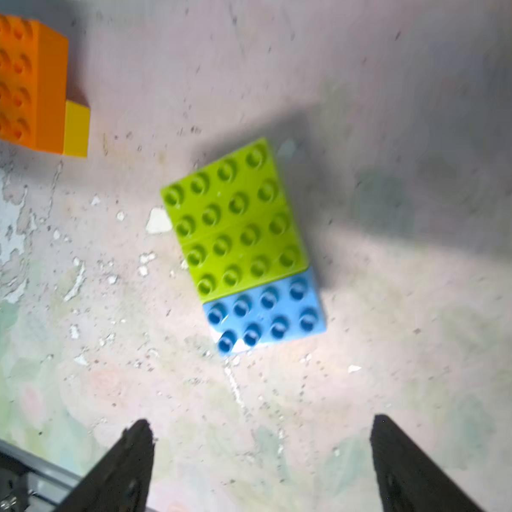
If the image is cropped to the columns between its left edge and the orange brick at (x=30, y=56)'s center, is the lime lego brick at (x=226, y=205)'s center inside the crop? No
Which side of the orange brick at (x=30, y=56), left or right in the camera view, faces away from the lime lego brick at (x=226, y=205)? Left
